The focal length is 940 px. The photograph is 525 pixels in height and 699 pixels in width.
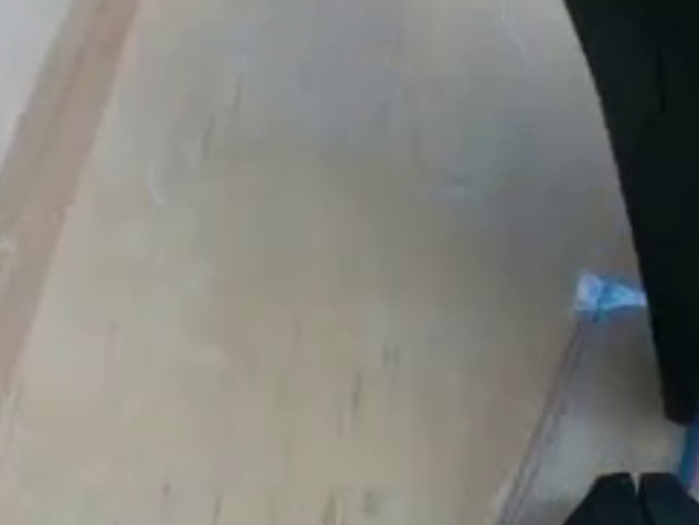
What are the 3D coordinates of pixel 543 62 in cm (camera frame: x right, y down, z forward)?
(3.3, -3.4, 16.2)

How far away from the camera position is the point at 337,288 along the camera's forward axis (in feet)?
0.469

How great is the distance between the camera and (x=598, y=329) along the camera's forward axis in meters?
0.135

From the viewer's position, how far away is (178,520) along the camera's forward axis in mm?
126

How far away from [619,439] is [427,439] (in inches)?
1.05

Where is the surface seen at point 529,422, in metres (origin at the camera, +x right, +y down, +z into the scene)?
(0.025, 0.022, 0.129)

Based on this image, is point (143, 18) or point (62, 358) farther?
point (143, 18)

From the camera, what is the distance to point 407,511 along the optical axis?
0.405 ft

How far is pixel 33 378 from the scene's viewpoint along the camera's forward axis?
0.455ft

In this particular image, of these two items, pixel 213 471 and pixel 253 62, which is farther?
pixel 253 62

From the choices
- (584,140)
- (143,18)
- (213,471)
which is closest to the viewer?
(213,471)

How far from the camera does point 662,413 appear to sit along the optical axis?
0.127m

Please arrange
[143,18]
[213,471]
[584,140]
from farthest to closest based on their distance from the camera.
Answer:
[143,18], [584,140], [213,471]

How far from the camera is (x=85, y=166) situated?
157 mm

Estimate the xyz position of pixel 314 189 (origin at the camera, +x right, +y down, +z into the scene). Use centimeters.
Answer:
(-0.5, -1.1, 15.3)

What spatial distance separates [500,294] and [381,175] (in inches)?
1.11

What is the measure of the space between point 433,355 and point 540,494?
2.6 cm

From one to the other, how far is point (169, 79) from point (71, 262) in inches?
1.43

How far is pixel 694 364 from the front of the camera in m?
0.117

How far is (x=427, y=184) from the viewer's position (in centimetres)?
15.1

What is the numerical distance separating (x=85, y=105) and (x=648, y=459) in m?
0.104

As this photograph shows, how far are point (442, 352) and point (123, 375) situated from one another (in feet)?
0.145
